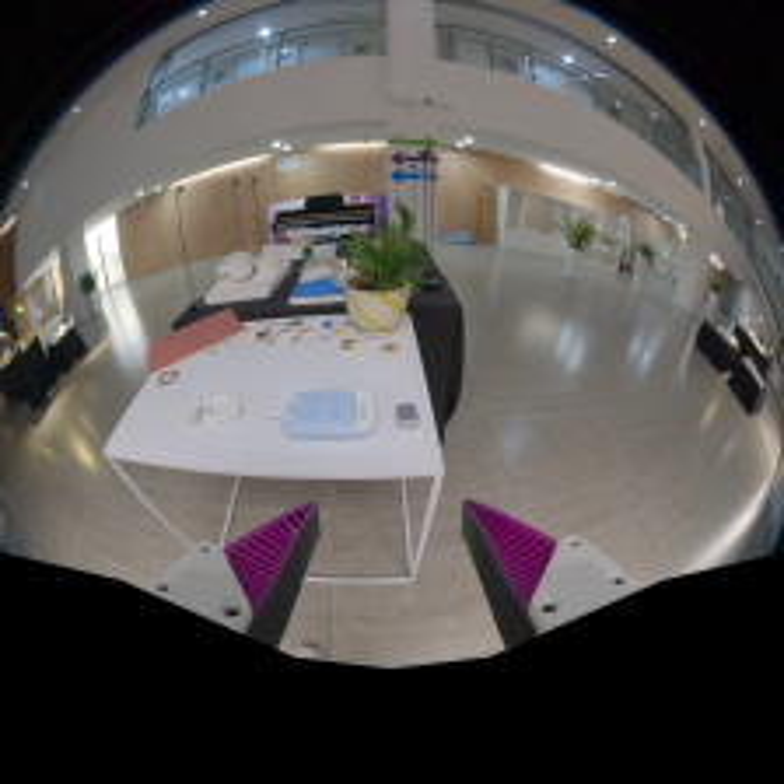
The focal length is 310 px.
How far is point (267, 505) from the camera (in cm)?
129.5
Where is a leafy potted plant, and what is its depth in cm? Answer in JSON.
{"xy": [386, 264], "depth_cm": 71.9}
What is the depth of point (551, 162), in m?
3.706
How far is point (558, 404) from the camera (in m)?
1.861
